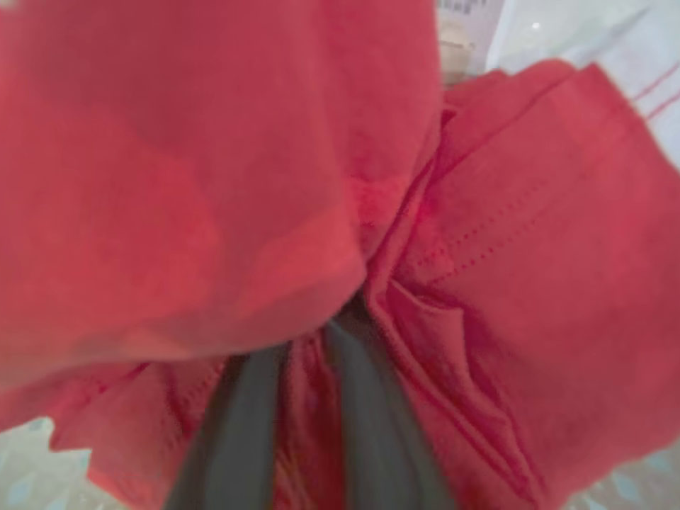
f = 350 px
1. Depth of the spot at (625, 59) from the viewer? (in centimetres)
Estimated at 9.8cm.
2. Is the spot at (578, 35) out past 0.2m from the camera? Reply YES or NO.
NO
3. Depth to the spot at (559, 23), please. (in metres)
Around 0.096m.
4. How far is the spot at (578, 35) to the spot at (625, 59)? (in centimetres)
1.5cm or so.
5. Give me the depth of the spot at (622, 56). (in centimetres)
9.8cm or so.
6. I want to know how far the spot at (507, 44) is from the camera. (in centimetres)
About 9.8cm.
